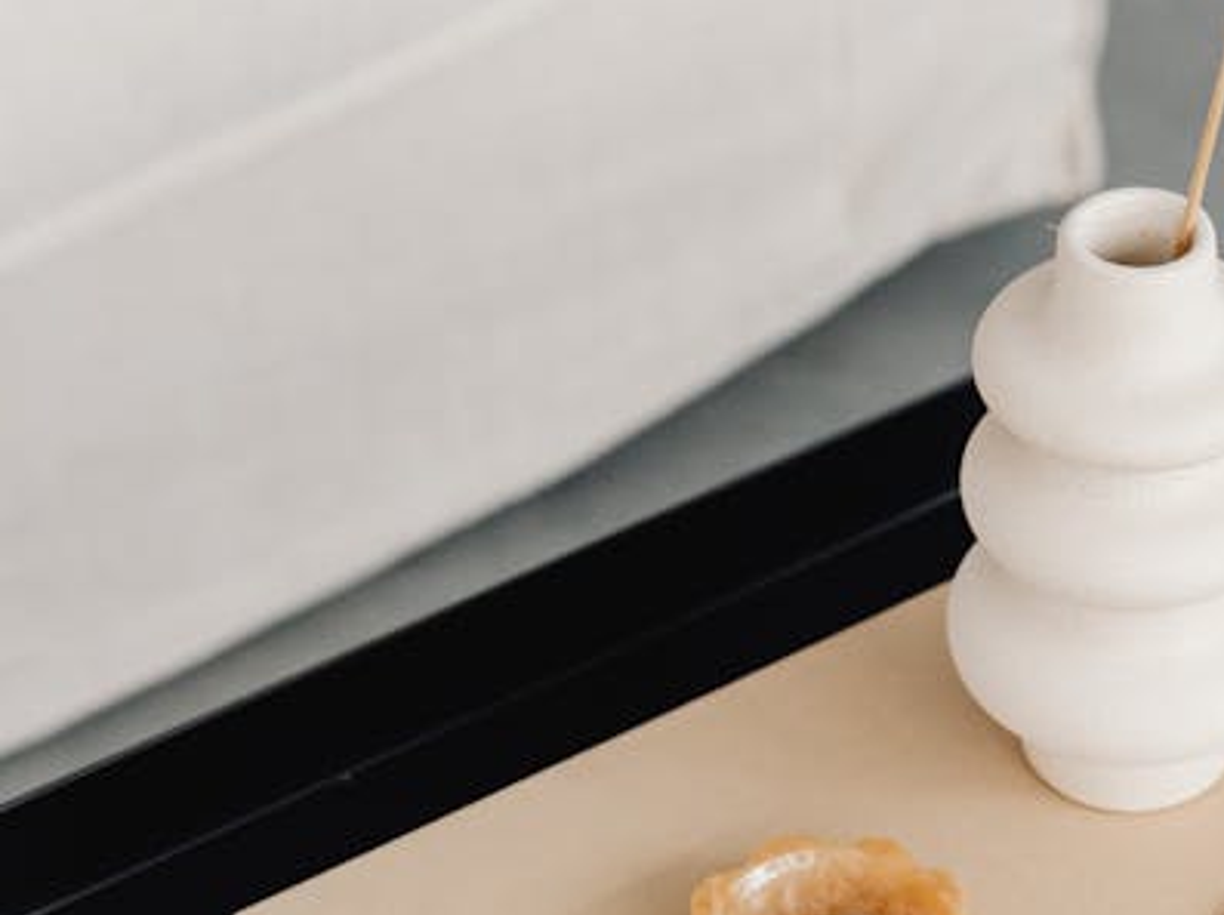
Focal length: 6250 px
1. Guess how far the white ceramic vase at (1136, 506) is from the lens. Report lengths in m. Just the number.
1.42
